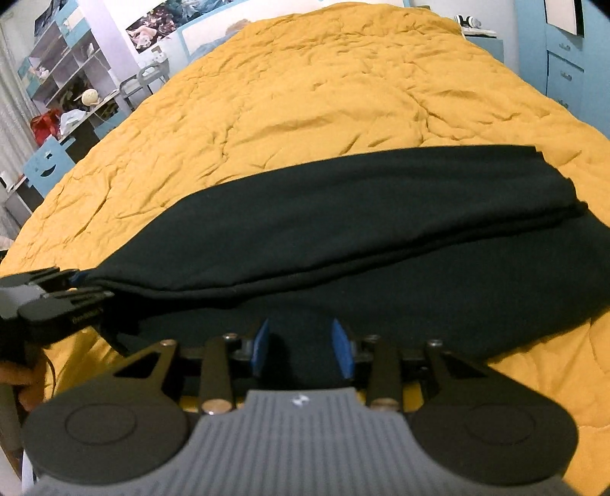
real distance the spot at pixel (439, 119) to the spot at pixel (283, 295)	13.0 in.
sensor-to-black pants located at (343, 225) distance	7.9 in.
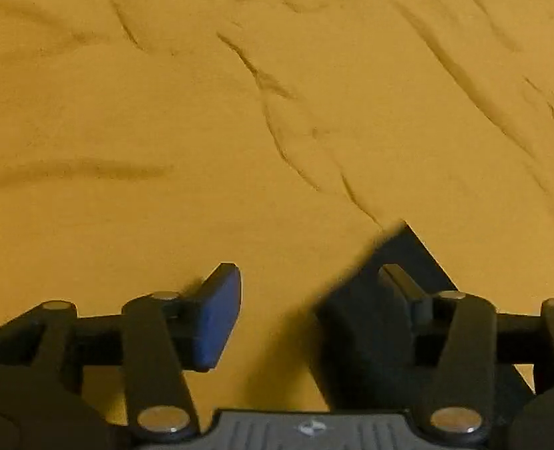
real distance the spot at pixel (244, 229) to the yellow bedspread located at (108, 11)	4.5 in.
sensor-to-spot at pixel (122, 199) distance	6.9 in.
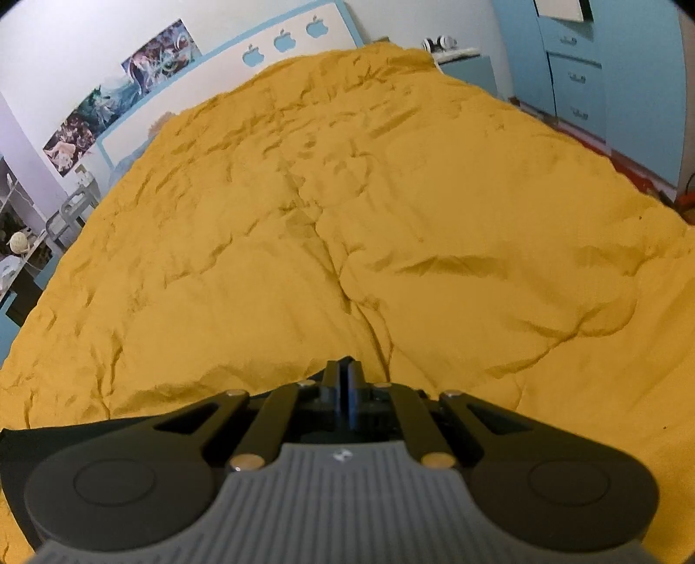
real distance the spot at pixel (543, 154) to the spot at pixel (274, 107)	34.2 in.
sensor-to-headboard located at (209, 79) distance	49.0 in.
